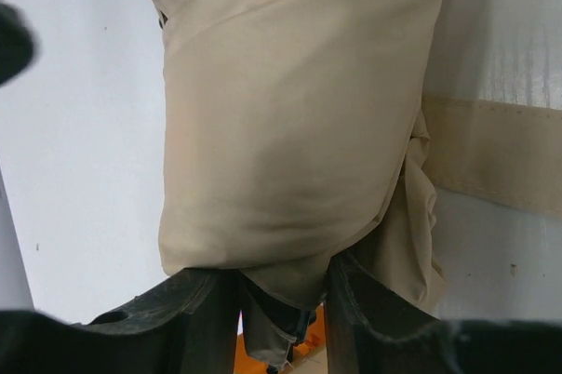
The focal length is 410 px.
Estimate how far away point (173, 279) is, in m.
0.098
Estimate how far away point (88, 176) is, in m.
0.321
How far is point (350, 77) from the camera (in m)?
0.100
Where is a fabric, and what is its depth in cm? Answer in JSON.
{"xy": [297, 42], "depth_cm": 9.6}
